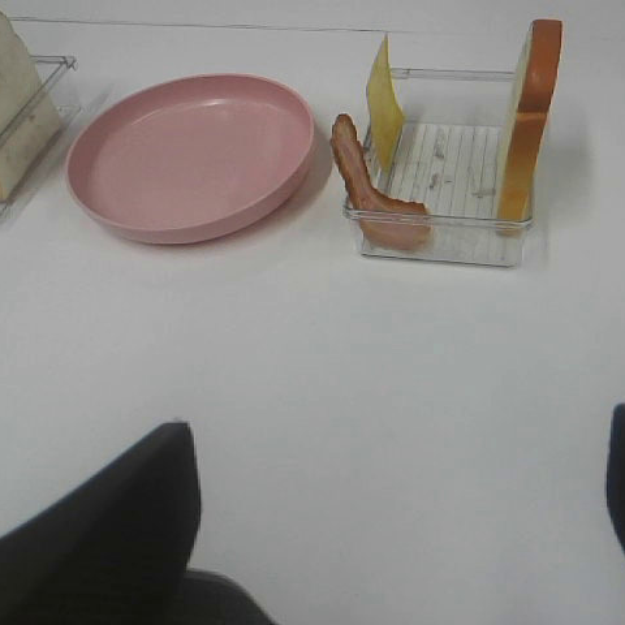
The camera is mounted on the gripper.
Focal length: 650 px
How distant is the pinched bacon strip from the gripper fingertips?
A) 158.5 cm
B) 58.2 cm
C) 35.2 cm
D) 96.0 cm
C)

